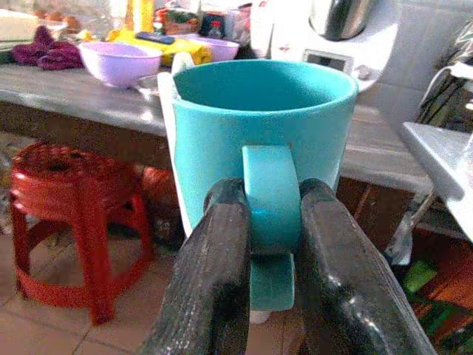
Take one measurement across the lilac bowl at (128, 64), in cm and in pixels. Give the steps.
Actual size ≈ 13.2 cm
Endpoints: (84, 64), (159, 64)
Size in pixels = 159 - 84 = 75 px
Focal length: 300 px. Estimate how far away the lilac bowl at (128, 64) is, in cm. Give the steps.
Distance from the camera = focal length · actual size / size in pixels = 300 · 13.2 / 75 = 52.8 cm
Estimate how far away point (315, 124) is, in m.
0.091
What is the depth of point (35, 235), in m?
0.971
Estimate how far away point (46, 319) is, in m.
0.903
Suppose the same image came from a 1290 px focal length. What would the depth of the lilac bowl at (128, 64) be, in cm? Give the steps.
Distance from the camera = focal length · actual size / size in pixels = 1290 · 13.2 / 75 = 227.0 cm
